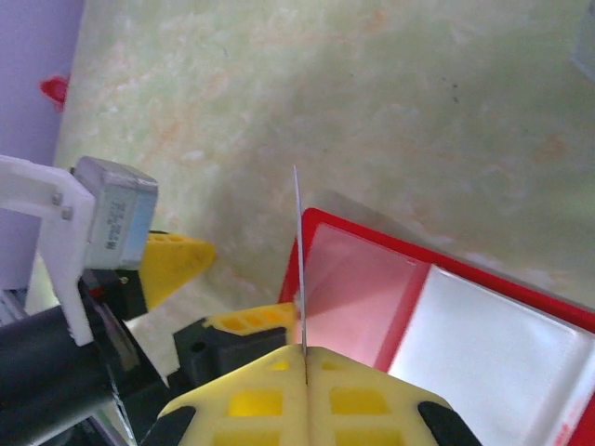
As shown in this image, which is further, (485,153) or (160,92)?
(160,92)

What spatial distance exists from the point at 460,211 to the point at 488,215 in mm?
13

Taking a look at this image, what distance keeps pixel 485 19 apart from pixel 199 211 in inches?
9.00

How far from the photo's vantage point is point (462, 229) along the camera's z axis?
17.6cm

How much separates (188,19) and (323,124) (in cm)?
19.6

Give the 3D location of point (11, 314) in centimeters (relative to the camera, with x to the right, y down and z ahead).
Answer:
(-43.2, 13.6, 53.6)

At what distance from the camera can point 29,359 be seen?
0.491ft

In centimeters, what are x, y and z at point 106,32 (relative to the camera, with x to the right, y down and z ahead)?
(-22.9, -22.7, 42.3)

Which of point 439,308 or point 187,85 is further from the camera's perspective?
point 187,85

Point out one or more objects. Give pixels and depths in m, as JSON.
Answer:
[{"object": "holder", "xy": [446, 311], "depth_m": 0.173}]

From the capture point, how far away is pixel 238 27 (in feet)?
0.935

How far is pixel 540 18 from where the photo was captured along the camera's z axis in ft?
0.535

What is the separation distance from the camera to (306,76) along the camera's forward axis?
0.790ft

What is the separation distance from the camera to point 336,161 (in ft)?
0.727

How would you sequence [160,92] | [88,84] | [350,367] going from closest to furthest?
1. [350,367]
2. [160,92]
3. [88,84]

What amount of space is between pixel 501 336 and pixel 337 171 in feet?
0.402

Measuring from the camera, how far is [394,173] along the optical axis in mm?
199

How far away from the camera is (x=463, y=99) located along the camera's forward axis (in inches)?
7.10
